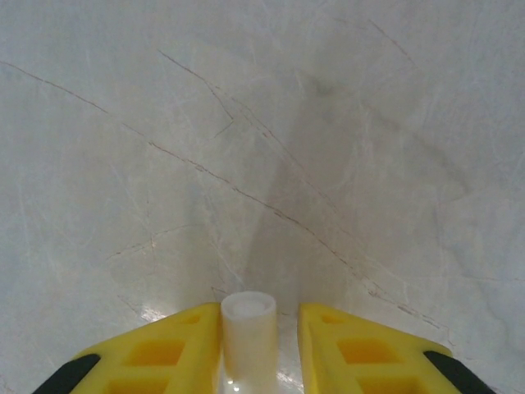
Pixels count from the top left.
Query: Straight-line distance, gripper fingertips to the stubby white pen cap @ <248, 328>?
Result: 1.6 cm away.
